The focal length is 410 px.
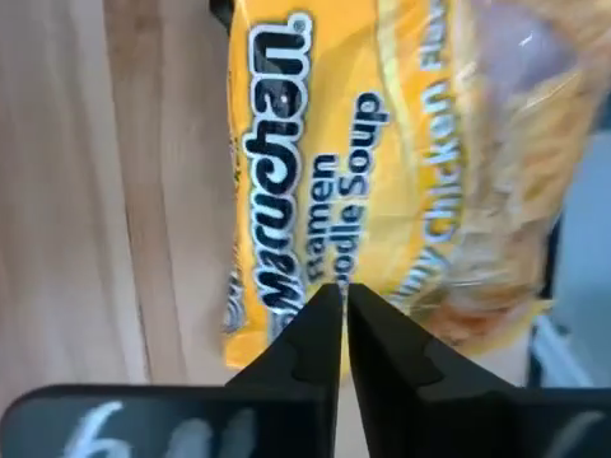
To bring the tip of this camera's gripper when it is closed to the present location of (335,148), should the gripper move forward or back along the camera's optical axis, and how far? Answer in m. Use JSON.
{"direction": "back", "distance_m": 0.019}

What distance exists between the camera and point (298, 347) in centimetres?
6.9

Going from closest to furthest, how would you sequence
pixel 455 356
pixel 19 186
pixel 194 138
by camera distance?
pixel 455 356 → pixel 19 186 → pixel 194 138

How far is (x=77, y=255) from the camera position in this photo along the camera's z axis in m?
0.125

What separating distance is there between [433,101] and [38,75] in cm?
10.4

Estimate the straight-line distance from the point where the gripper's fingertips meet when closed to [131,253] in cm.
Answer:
7.2

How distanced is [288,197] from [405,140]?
3.0 cm

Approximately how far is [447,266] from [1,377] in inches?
5.16

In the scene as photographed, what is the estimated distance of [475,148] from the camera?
100mm

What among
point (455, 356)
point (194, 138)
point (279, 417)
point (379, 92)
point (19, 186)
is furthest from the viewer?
point (194, 138)

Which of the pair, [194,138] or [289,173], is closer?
[289,173]

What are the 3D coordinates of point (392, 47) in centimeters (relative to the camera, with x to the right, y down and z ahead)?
(1.8, -3.8, 8.7)

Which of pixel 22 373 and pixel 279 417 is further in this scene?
pixel 22 373

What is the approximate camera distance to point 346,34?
0.084 m

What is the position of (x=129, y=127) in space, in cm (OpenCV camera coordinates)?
(-5.4, -3.1, 12.6)

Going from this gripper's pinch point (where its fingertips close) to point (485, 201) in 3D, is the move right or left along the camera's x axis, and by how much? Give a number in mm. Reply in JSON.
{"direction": "right", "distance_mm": 35}

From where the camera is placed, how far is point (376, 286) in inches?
4.10

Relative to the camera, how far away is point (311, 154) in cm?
9.0

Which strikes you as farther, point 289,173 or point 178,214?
point 178,214

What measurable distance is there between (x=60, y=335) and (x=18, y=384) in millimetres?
18

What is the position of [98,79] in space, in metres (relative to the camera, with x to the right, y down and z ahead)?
(-0.060, -0.043, 0.120)

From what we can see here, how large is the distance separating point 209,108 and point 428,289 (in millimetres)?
90

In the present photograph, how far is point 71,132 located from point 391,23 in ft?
0.303

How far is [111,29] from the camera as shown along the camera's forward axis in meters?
0.119

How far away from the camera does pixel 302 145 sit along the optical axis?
3.49 inches

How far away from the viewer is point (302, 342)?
0.071 m

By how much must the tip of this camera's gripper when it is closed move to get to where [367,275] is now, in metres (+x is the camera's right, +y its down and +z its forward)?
(0.004, -0.008, -0.007)
